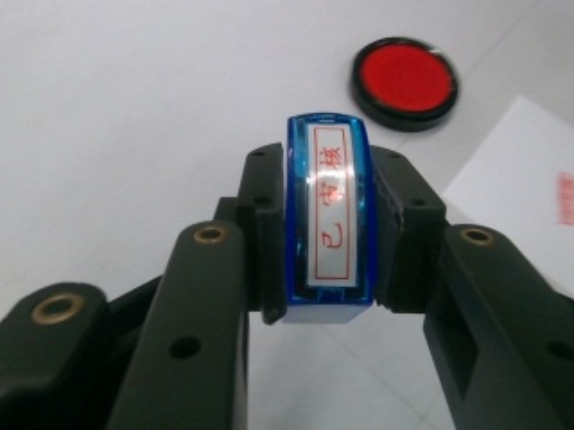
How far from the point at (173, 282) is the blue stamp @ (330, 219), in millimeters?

45 mm

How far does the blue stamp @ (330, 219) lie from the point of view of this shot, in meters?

0.097 m

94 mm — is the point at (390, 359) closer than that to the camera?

no

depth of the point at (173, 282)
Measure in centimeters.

6.6 cm

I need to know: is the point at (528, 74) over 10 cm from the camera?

yes

